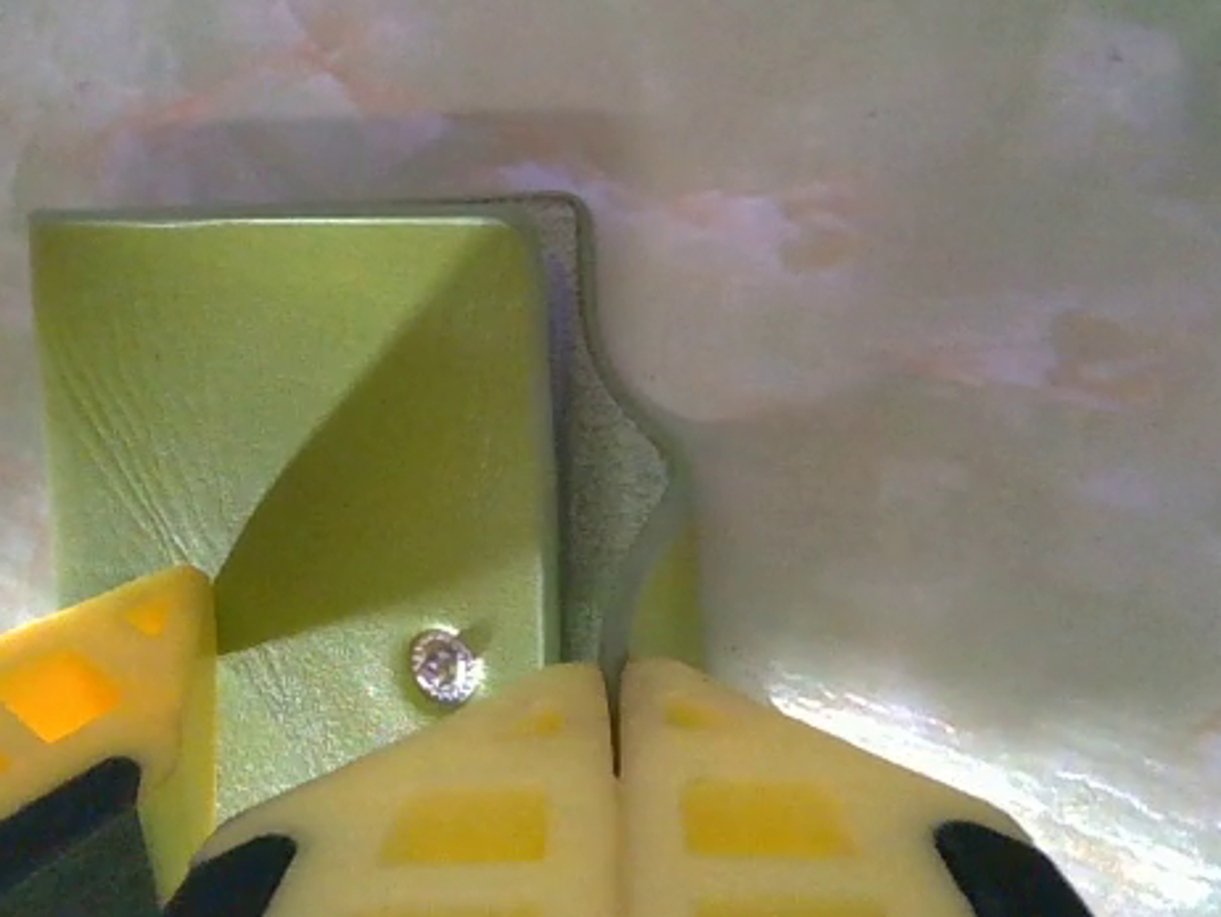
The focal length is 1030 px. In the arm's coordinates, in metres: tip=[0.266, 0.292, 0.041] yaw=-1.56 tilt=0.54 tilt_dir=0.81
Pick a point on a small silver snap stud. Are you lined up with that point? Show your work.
Small silver snap stud: pixel (440, 664)
Going straight down, the gripper lands at: (708, 613)
Offset right in the picture ≈ -0.028 m
Offset up in the picture ≈ -0.006 m
Picture right, in the arm's axes = (cos(yaw), sin(yaw)) = (cos(-1.56), sin(-1.56)) = (0.011, -1.000)
Picture up, in the arm's axes = (-sin(yaw), cos(yaw)) = (1.000, 0.011)
Move = offset right × picture right + offset up × picture up = -0.028 × (0.011, -1.000) + (-0.006) × (1.000, 0.011) = (-0.006, 0.028) m
New position = tip + move = (0.266, 0.292) + (-0.006, 0.028) = (0.260, 0.320) m
Distance to move = √((-0.006)² + 0.028²) = 0.029 m
Lined up (within 0.02 m)? 0.029 ≥ 0.02, so no
